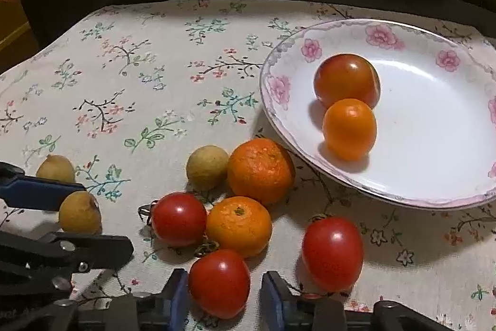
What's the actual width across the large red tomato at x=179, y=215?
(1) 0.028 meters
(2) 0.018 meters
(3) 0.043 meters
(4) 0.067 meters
(1) 0.028 meters
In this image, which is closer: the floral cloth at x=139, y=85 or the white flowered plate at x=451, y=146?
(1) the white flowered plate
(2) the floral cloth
(1) the white flowered plate
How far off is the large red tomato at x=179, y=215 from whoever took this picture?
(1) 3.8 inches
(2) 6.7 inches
(2) 6.7 inches
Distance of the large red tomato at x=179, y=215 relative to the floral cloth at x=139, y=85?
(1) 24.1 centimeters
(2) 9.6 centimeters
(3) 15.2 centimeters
(3) 15.2 centimeters
